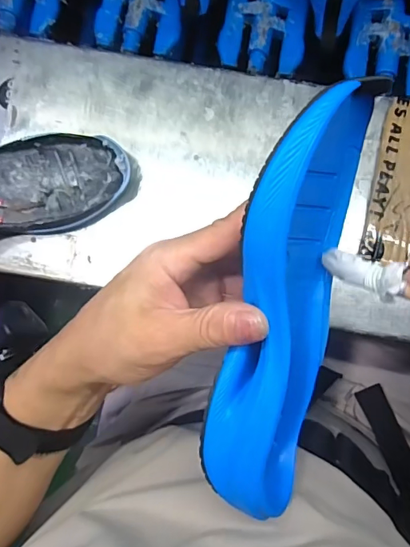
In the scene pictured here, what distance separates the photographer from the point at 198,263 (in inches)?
10.27

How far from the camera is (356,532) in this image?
0.292m

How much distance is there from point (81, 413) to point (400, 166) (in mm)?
347

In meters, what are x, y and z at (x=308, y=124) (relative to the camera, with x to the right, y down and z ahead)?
(0.047, -0.068, 0.197)

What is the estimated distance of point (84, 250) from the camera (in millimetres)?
445

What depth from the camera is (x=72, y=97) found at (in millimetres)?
457

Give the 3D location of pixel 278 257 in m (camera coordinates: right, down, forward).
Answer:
(0.036, -0.008, 0.214)

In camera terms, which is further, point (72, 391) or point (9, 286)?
point (9, 286)

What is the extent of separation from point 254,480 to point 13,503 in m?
0.179

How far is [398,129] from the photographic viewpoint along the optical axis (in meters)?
0.415

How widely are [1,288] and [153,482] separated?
39.7 cm

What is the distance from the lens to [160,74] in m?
0.451

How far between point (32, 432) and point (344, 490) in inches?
8.56

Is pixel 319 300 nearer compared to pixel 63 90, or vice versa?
pixel 319 300

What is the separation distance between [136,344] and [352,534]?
185mm

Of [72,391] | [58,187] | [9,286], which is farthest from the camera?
[9,286]

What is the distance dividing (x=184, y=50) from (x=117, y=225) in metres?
0.211

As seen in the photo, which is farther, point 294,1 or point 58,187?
point 294,1

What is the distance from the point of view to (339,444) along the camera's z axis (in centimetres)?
36.7

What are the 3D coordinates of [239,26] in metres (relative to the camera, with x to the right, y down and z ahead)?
(0.039, -0.279, 0.487)

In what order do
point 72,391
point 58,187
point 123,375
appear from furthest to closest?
point 58,187 → point 72,391 → point 123,375

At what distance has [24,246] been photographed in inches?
17.82

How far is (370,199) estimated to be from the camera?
16.51 inches
